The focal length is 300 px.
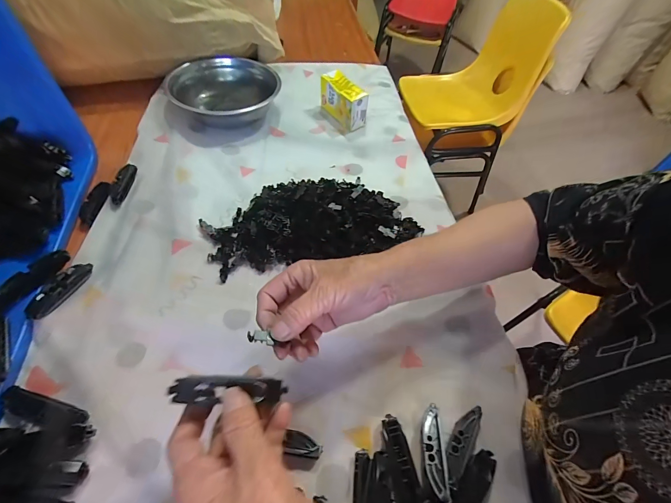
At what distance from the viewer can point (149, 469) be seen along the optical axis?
275 millimetres

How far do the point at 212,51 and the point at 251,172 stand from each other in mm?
291

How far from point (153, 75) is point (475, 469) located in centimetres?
79.2

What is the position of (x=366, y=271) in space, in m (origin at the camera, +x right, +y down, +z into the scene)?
(0.027, 0.017, 0.262)

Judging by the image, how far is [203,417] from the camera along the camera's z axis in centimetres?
21.8

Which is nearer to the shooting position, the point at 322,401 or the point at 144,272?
the point at 322,401

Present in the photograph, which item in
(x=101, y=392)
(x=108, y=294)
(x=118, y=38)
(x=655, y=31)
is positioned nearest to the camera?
(x=101, y=392)

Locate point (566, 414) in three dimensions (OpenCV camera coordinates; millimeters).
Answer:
(186, 132, 245)

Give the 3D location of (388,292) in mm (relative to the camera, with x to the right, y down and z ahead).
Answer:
(50, 38, 282)

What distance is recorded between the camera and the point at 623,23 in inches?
60.47

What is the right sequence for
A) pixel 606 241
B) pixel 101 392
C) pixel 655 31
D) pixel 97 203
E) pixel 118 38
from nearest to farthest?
pixel 606 241 → pixel 101 392 → pixel 97 203 → pixel 118 38 → pixel 655 31

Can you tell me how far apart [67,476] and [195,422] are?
161 mm

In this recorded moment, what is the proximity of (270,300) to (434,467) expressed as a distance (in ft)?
0.69

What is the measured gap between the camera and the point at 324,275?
0.860ft

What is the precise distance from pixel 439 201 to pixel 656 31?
6.571ft

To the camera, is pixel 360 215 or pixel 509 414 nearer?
pixel 509 414

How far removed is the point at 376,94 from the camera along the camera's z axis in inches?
25.91

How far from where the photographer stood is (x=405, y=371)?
1.112ft

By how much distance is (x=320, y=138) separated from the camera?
1.859ft

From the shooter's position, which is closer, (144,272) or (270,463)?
(270,463)

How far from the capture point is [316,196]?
17.45 inches

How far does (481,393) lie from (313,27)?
99.7cm

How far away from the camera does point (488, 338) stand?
36.0 cm
